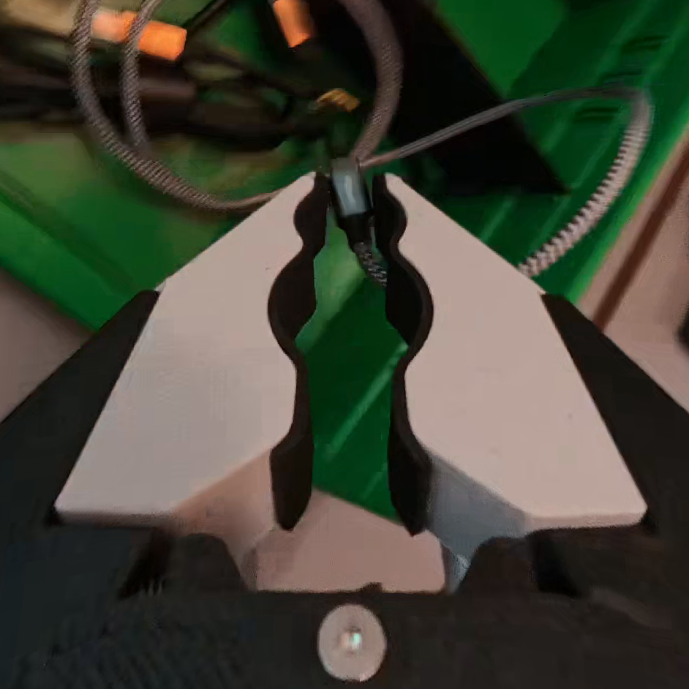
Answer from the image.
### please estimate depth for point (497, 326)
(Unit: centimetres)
8.9 centimetres

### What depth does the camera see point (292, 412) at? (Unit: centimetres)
7.8 centimetres

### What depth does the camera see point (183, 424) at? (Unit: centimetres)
7.6 centimetres

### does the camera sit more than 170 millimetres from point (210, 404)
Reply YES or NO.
NO

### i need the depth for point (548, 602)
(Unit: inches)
2.3 inches

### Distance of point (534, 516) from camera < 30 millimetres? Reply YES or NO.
NO

